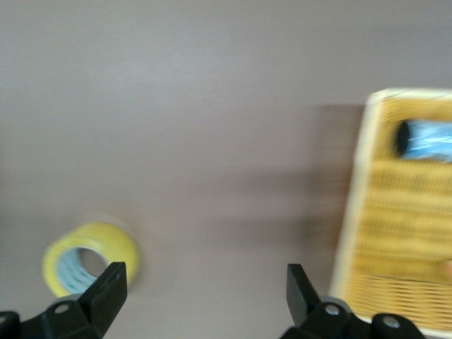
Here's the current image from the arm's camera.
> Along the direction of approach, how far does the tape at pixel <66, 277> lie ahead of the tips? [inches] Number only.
7.8
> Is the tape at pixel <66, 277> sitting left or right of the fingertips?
left
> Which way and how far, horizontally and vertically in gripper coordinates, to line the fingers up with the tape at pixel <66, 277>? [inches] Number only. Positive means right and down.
-8.2, 4.3
